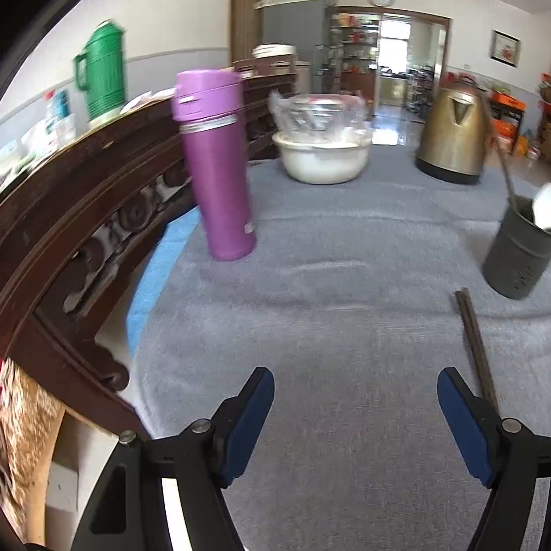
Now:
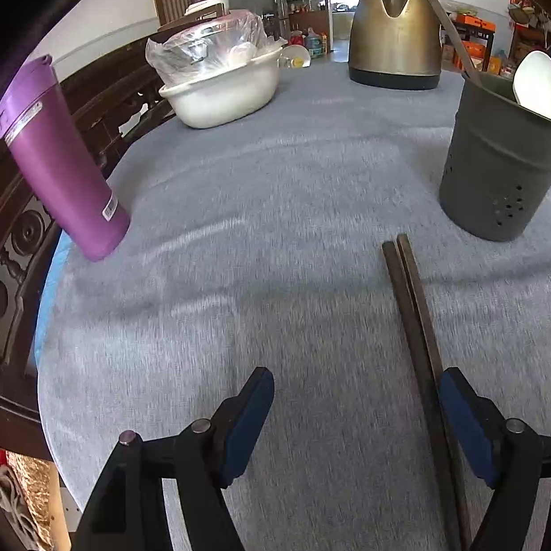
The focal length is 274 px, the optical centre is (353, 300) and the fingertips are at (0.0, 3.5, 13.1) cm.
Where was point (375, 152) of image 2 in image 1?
[443, 236]
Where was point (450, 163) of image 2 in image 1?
[493, 251]
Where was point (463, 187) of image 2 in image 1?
[497, 265]
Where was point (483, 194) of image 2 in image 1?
[508, 270]
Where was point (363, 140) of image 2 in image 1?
[435, 225]
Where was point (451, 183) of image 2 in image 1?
[491, 262]
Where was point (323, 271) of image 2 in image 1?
[421, 302]
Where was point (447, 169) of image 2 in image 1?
[490, 254]
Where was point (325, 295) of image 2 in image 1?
[425, 313]
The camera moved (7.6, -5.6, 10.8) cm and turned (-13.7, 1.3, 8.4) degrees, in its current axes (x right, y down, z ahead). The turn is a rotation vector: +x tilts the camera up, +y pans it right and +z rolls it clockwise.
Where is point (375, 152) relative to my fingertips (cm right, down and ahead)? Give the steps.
In image 1: (443, 236)
Lens distortion: too large to triangulate
Estimated depth: about 22.3 cm
Right of the camera: about 2.0 cm
Down from the camera: about -13.5 cm
Offset = (right, down, depth) - fingertips = (2.0, -13.5, 22.3) - (0.0, 3.5, 13.1) = (2.0, -17.0, 9.2) cm
Between the fingers? no
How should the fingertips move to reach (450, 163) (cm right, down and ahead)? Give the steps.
In image 1: (493, 251)
Lens distortion: too large to triangulate
Estimated depth: about 15.8 cm
Right of the camera: about 6.5 cm
Down from the camera: about -9.1 cm
Offset = (right, down, depth) - fingertips = (6.5, -9.1, 15.8) - (0.0, 3.5, 13.1) = (6.5, -12.6, 2.7) cm
Between the fingers? no
